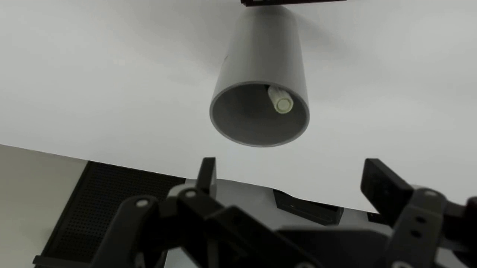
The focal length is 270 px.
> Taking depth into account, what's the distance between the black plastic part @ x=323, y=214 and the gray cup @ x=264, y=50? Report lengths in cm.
72.4cm
